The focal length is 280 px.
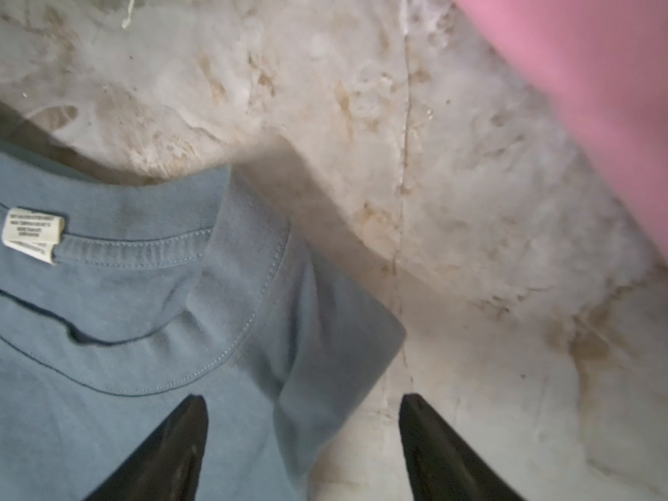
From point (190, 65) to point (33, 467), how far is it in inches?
7.95

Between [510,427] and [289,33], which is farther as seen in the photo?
[510,427]

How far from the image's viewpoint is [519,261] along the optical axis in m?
0.114

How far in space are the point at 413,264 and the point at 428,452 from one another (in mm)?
60

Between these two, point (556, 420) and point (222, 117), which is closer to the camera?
point (222, 117)

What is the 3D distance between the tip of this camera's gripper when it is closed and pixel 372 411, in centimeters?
5.1

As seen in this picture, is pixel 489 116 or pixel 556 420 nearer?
pixel 489 116

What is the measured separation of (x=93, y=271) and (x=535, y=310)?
7.14 inches

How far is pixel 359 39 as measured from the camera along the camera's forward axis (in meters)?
0.100

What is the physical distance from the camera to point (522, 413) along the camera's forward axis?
0.423 ft

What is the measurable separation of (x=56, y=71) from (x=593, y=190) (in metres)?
0.214

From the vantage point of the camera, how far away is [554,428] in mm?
130

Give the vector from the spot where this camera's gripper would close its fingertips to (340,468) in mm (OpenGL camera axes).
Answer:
(12, -52, -48)

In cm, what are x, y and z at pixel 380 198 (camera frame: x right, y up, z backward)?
(1.7, 1.9, -11.2)

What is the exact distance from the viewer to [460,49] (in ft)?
0.325

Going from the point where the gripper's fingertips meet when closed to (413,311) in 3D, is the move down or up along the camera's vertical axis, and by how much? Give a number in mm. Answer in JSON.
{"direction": "up", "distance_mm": 26}

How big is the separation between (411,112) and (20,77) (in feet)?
0.545

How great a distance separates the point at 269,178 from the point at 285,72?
0.120 ft

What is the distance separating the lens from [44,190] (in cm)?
10.6

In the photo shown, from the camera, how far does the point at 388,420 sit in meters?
0.135

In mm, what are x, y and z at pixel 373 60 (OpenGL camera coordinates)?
(13, 63, -101)

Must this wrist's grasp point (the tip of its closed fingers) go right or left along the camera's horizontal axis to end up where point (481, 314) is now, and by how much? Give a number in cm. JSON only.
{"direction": "right", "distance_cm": 6.8}

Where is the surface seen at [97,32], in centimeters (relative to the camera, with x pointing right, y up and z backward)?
(-9.6, 8.2, -10.3)

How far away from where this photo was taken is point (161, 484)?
0.210 feet

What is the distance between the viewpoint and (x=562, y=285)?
11.6 cm
